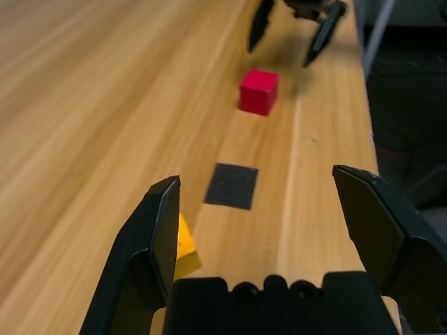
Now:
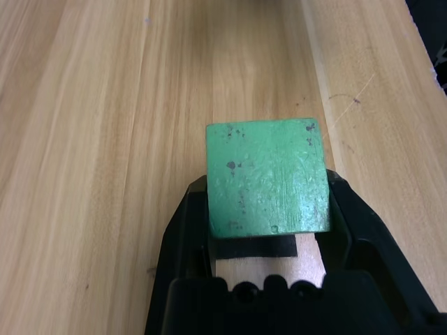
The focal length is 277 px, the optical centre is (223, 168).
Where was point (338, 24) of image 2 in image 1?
[317, 99]
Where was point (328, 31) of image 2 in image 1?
[310, 102]
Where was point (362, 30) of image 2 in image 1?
[332, 104]
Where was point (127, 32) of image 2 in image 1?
[191, 90]
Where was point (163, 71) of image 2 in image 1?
[205, 111]
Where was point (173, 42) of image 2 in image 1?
[215, 97]
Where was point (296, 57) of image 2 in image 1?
[285, 113]
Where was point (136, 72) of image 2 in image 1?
[189, 110]
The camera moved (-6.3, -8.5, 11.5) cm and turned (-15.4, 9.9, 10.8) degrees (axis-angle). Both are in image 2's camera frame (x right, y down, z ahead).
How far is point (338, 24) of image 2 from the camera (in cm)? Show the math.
Same point in image 1: (317, 99)
Lens distortion: small
Without the rotation = (317, 99) rotated by (15.4, -9.9, -10.8) degrees = (251, 3)
Disparity in x = 251 - 338 = -87 px
Pixels from centre = 251 - 223 = 28 px
Depth = (focal length * move right - pixels from centre * move ahead) / disparity = (277 * (-6.3) - 28 * 11.5) / (-87) = (-1745.1 - 322) / (-87) = -2067.1 / (-87) = 23.8 cm
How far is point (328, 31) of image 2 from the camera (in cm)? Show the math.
Same point in image 1: (310, 102)
Lens distortion: small
Without the rotation = (310, 102) rotated by (15.4, -9.9, -10.8) degrees = (244, 8)
Disparity in x = 244 - 328 = -84 px
Pixels from centre = 244 - 223 = 21 px
Depth = (focal length * move right - pixels from centre * move ahead) / disparity = (277 * (-6.3) - 21 * 11.5) / (-84) = (-1745.1 - 241.5) / (-84) = -1986.6 / (-84) = 23.6 cm
